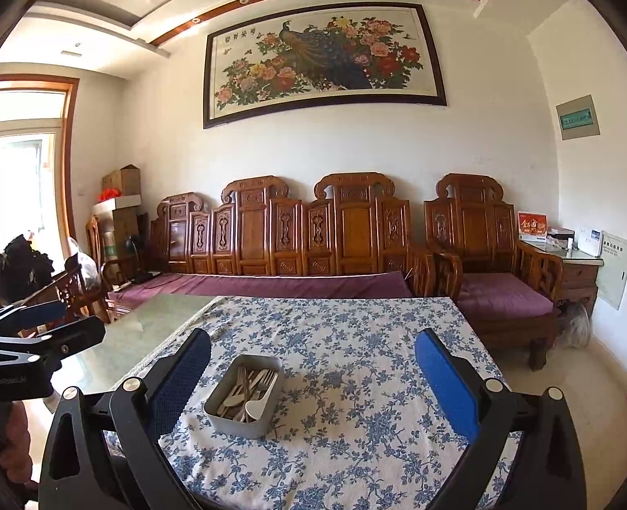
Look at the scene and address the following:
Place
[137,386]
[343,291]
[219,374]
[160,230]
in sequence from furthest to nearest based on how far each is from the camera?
[160,230], [343,291], [219,374], [137,386]

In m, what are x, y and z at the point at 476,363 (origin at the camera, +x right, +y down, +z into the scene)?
(0.418, 0.274, 0.507)

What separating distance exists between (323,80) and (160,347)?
1.79 metres

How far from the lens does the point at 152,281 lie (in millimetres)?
1666

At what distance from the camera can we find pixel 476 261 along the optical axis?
55.28 inches

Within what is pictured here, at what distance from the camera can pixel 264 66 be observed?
1491 millimetres

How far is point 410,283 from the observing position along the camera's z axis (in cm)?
134.2

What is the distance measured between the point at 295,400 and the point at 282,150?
158.2 cm

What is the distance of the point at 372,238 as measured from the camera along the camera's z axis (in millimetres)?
1565

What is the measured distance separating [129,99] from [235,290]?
242.8cm

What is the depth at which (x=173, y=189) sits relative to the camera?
1882mm

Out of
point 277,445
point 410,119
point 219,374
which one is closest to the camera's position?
point 277,445

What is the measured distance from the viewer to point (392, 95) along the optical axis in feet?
4.59

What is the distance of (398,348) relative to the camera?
634 mm

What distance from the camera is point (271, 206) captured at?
1.70 metres

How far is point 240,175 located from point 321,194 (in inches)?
24.85

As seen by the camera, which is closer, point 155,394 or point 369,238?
point 155,394

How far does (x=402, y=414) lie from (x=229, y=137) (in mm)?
1945

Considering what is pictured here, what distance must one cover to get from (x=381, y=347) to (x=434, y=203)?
3.873 ft

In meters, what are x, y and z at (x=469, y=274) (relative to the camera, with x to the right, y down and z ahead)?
(0.975, 0.116, 1.362)

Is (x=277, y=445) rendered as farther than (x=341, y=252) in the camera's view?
No

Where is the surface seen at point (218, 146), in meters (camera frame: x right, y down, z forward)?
(-0.736, -0.844, 1.733)

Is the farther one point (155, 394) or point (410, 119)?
point (410, 119)
